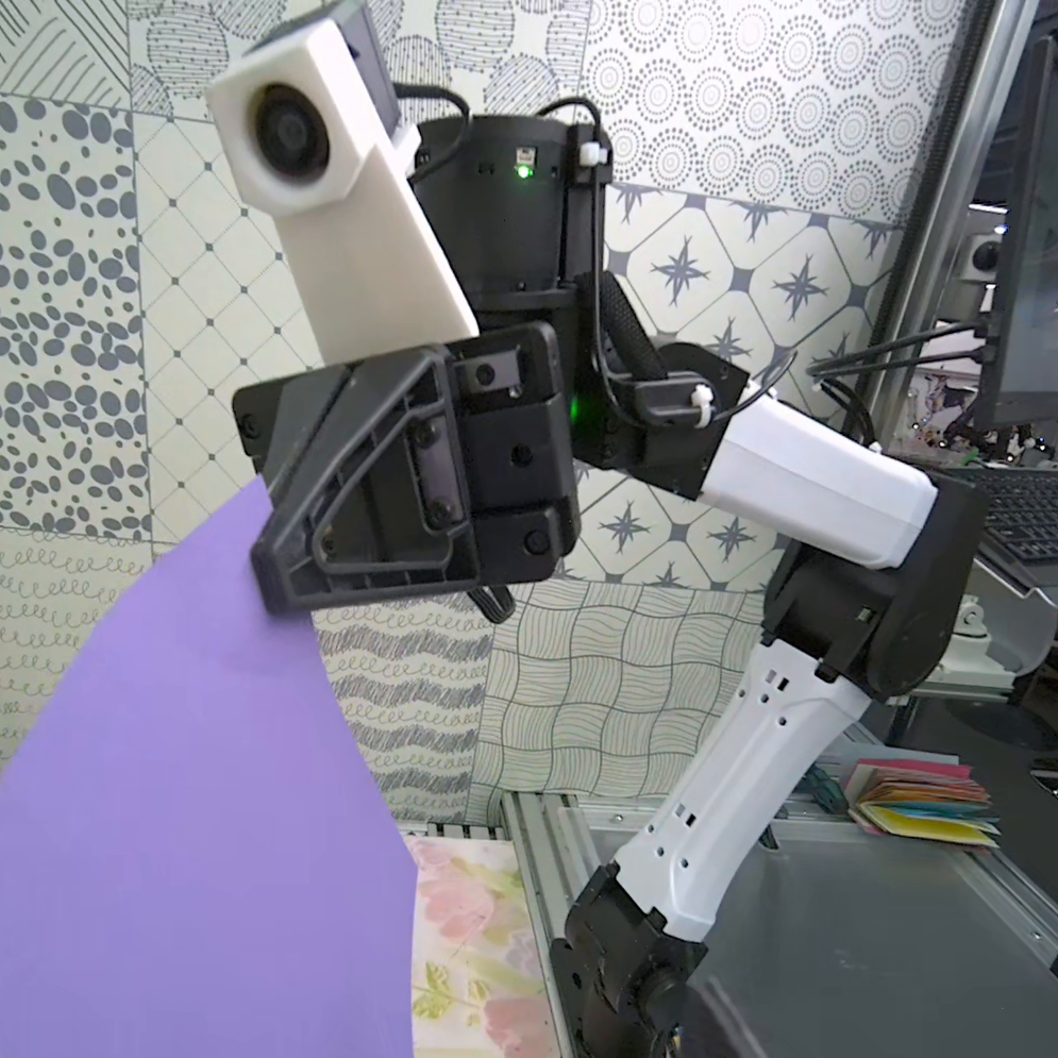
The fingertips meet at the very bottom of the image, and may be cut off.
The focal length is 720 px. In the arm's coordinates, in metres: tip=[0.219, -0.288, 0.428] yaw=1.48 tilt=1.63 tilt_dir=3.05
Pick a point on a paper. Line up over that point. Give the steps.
Paper: pixel (144, 998)
Where the gripper would land: below the picture
Offset right in the picture ≈ -0.036 m
Offset up in the picture ≈ -0.004 m
Picture right, in the arm's axes = (cos(yaw), sin(yaw)) = (cos(1.48), sin(1.48)) = (0.091, 0.996)
Picture up, in the arm's axes = (-sin(yaw), cos(yaw)) = (-0.996, 0.091)
Move = offset right × picture right + offset up × picture up = -0.036 × (0.091, 0.996) + (-0.004) × (-0.996, 0.091) = (0.001, -0.036) m
Goal = tip + move = (0.219, -0.288) + (0.001, -0.036) = (0.220, -0.324) m
Length of the move = √(0.001² + (-0.036)²) = 0.036 m
Lined up before the move (within 0.02 m)? 0.036 ≥ 0.02, so no
